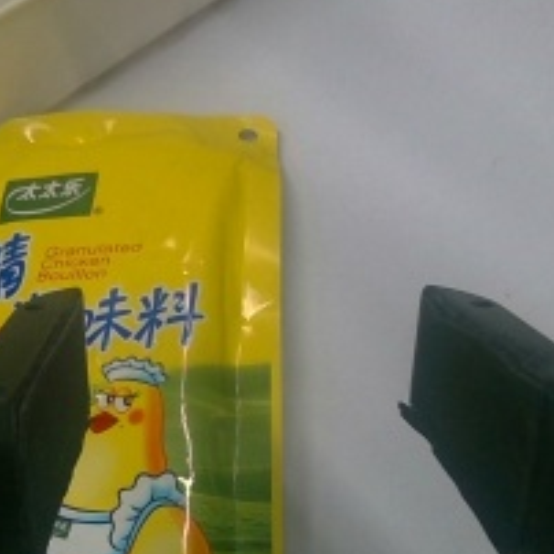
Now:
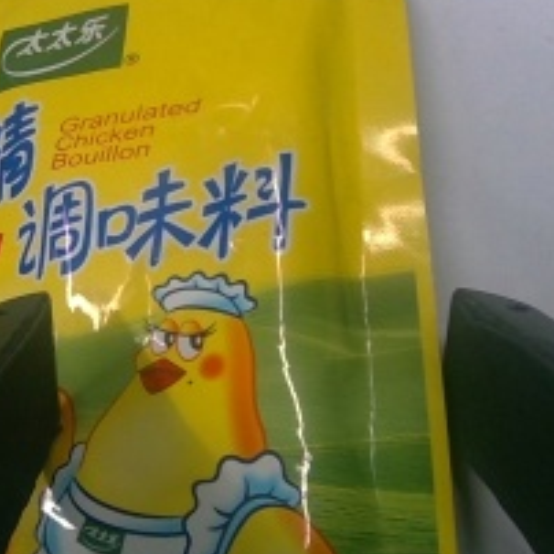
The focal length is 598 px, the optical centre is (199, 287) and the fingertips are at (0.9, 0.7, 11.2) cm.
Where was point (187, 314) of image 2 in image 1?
[123, 383]
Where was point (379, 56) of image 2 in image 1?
[260, 224]
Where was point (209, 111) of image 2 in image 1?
[147, 251]
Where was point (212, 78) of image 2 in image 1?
[151, 229]
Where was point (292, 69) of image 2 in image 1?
[203, 228]
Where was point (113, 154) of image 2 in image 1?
[81, 275]
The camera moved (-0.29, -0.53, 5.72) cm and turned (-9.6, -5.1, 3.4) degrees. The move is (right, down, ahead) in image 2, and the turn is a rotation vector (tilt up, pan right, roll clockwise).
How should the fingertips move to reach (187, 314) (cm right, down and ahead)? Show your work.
Same point in image 1: (123, 383)
Lens distortion: small
Without the rotation = (123, 383) rotated by (9.6, 5.1, -3.4) degrees = (180, 284)
Shift in y = 284 - 314 = -30 px
Pixels from centre = 284 - 287 = -3 px
Depth = (focal length · move down - pixels from centre · move ahead) / shift = (598 · (-0.53) - (-3) · 5.72) / (-30) = (-316.94 - (-17.16)) / (-30) = -299.78 / (-30) = 10.0 cm
Right of the camera = (x - centre x) · depth / focal length = (187 - 199) · 10.0 / 598 = -0.2 cm
Down from the camera = (y - centre y) · depth / focal length = (314 - 287) · 10.0 / 598 = 0.5 cm
From the fingertips = (right, down, depth) - fingertips = (-0.2, 0.5, 10.0) - (0.9, 0.7, 11.2) = (-1.1, -0.2, -1.2) cm
Is that point where the fingertips would close? yes
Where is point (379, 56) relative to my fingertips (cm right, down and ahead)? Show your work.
Same point in image 1: (260, 224)
Lens distortion: small
Without the rotation = (260, 224) rotated by (9.6, 5.1, -3.4) degrees = (310, 113)
Shift in x = 310 - 379 = -69 px
Pixels from centre = 310 - 199 = 111 px
Depth = (focal length · move right - pixels from centre · move ahead) / shift = (598 · (-0.29) - 111 · 5.72) / (-69) = (-173.42 - 634.92) / (-69) = -808.34 / (-69) = 11.7 cm
Right of the camera = (x - centre x) · depth / focal length = (379 - 199) · 11.7 / 598 = 3.5 cm
Down from the camera = (y - centre y) · depth / focal length = (56 - 287) · 11.7 / 598 = -4.5 cm
From the fingertips = (right, down, depth) - fingertips = (3.5, -4.5, 11.7) - (0.9, 0.7, 11.2) = (2.6, -5.2, 0.5) cm
Is that point where the fingertips would close? no
